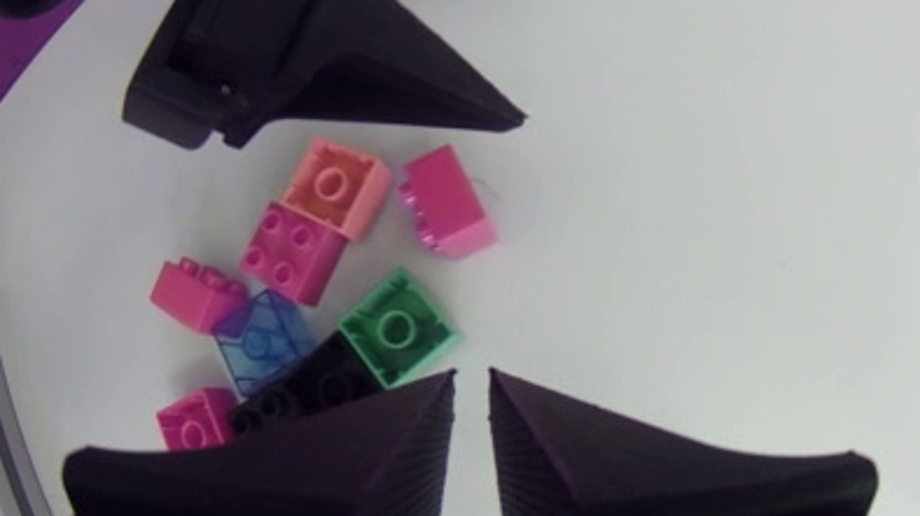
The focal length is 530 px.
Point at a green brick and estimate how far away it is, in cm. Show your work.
Position in the image: (398, 330)
Opposite edges: (362, 356), (430, 302)
Size in pixels = sqrt((430 - 362)**2 + (356 - 302)**2) = 87 px
Actual size ~ 3.1 cm
Distance from the camera = focal length * actual size / size in pixels = 530 * 3.1 / 87 = 18.9 cm
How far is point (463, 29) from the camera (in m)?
0.232
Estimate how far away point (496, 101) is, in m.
0.141
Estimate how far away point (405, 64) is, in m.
0.115
